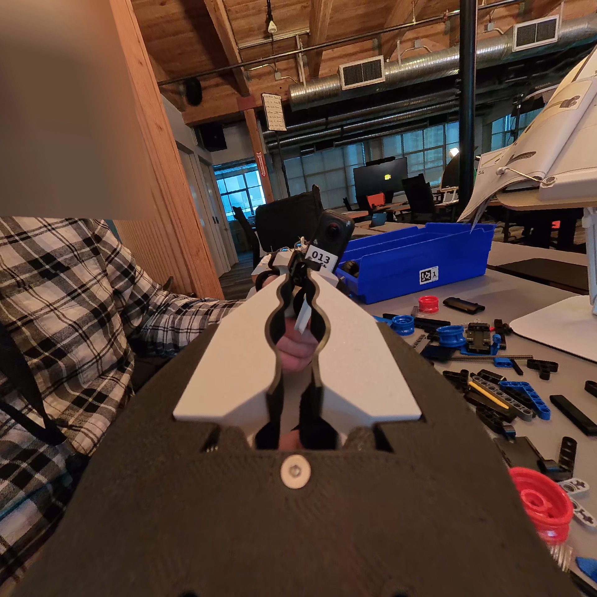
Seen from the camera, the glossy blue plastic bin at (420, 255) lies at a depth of 48 cm.
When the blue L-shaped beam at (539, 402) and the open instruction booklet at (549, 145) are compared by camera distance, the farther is the open instruction booklet.
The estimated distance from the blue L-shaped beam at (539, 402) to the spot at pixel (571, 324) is 17 cm.
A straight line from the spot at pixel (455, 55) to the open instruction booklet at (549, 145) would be 550 cm long.
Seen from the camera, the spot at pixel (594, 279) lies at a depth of 31 cm.
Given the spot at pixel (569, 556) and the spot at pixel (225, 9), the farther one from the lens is the spot at pixel (225, 9).
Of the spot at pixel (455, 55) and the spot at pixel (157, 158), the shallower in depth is the spot at pixel (157, 158).
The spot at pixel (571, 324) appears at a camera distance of 31 cm.
